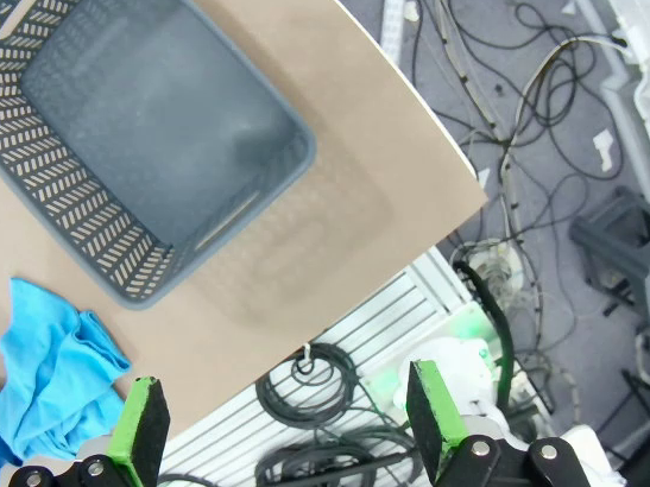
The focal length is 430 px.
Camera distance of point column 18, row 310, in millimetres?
468 mm
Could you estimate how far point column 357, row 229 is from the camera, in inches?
18.4 in
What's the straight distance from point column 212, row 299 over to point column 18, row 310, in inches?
10.9 in
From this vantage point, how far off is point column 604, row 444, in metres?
1.886 m
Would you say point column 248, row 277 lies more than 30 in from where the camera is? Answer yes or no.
no
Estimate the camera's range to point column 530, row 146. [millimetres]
1317 mm
